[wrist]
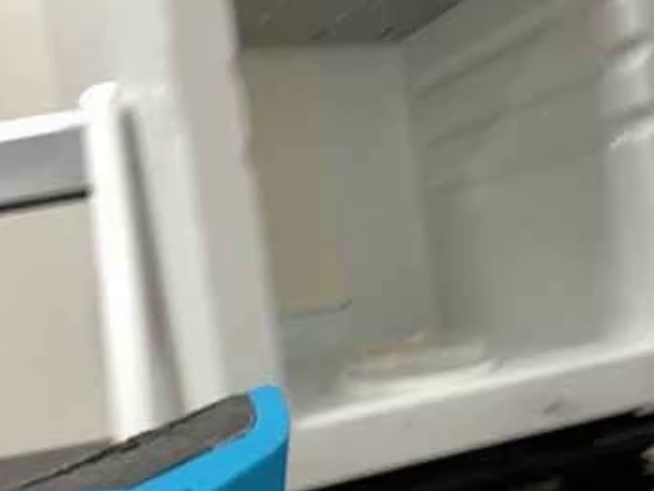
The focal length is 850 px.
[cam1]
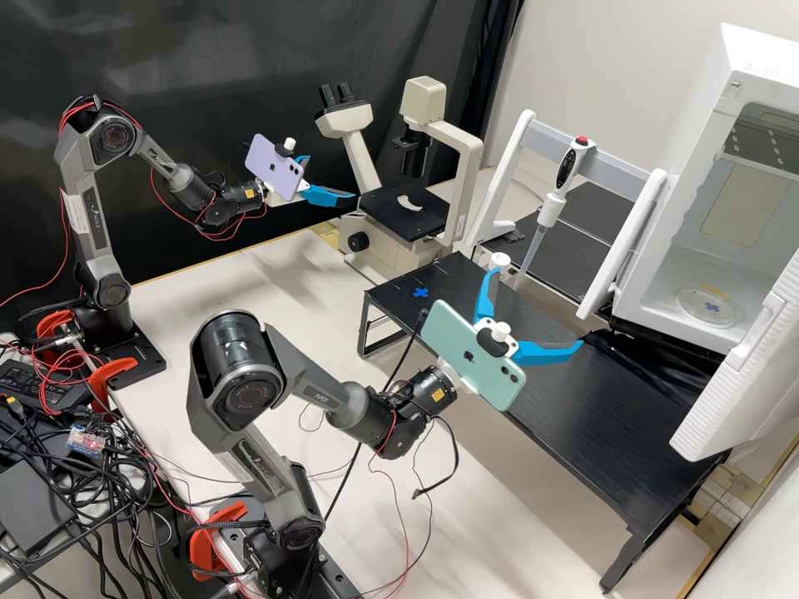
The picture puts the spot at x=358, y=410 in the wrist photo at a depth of 441 mm.
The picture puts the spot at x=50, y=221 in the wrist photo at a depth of 1094 mm.
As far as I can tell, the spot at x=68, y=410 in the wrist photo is 1087 mm from the camera.
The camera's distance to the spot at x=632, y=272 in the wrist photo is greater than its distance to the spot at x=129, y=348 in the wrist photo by 121 mm.
